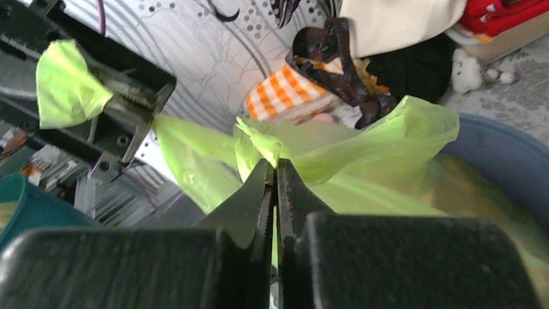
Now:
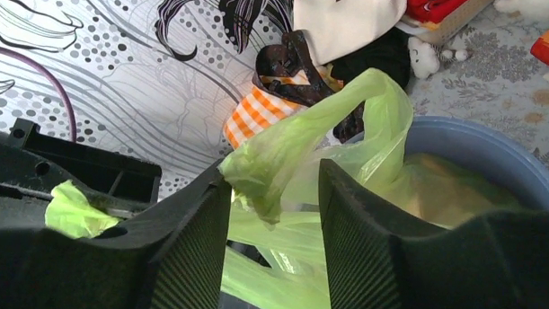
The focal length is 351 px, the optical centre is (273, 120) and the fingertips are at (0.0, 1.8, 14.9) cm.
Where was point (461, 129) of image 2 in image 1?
[501, 134]
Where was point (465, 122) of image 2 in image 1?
[508, 127]
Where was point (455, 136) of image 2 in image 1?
[490, 139]
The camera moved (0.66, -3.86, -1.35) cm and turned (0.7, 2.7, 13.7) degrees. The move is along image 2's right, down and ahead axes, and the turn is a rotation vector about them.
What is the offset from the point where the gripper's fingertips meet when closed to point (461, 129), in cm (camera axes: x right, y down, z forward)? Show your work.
Same point in image 1: (501, 134)
Lens distortion: small
Without the rotation = (501, 134) rotated by (-0.7, -2.7, -13.7) degrees = (476, 87)
Shift in y = 87 - 129 = -42 px
Pixels from centre = 87 - 120 = -33 px
Depth = (focal length * move down - pixels from centre * move ahead) / shift = (351 * (-3.86) - (-33) * (-1.35)) / (-42) = (-1354.86 - 44.55) / (-42) = -1399.41 / (-42) = 33.3 cm
Right of the camera: about 18.0 cm
Down from the camera: about 0.9 cm
Offset = (right, down, depth) - fingertips = (18.0, 0.9, 33.3) - (0.0, 1.8, 14.9) = (18.0, -0.9, 18.4) cm
If I closed now, would that point be between the fingertips? no
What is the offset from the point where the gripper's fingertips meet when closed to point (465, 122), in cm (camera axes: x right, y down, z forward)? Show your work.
Same point in image 1: (508, 127)
Lens distortion: small
Without the rotation = (508, 127) rotated by (-0.7, -2.7, -13.7) degrees = (480, 79)
Shift in y = 79 - 122 = -43 px
Pixels from centre = 79 - 120 = -41 px
Depth = (focal length * move down - pixels from centre * move ahead) / shift = (351 * (-3.86) - (-41) * (-1.35)) / (-43) = (-1354.86 - 55.35) / (-43) = -1410.21 / (-43) = 32.8 cm
Right of the camera: about 18.2 cm
Down from the camera: about 0.2 cm
Offset = (right, down, depth) - fingertips = (18.2, 0.2, 32.8) - (0.0, 1.8, 14.9) = (18.2, -1.6, 17.9) cm
If I closed now, would that point be between the fingertips? no
